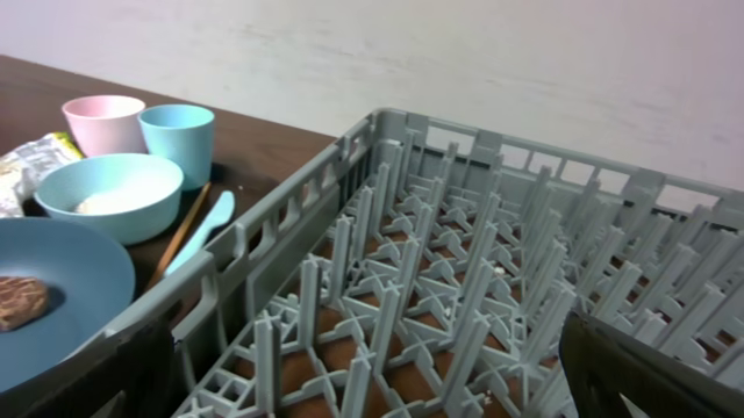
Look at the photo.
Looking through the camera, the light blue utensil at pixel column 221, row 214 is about 0.404 m away.
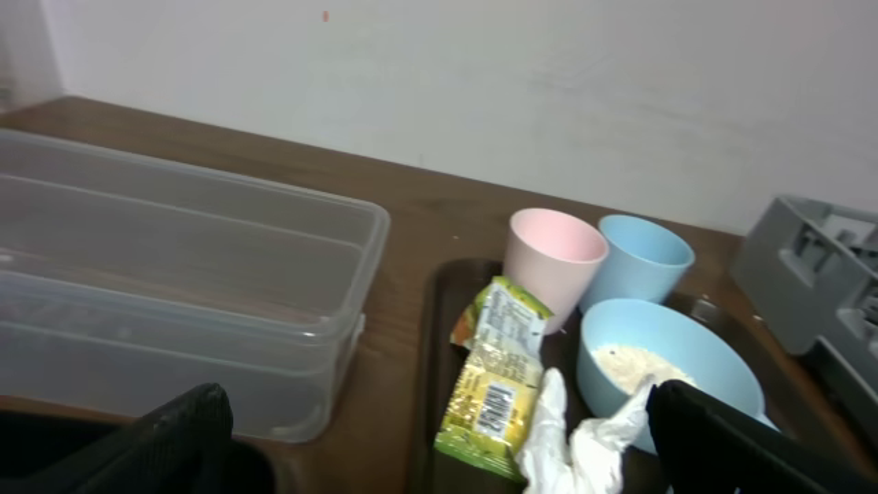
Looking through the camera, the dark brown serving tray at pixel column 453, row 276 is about 0.411 m away.
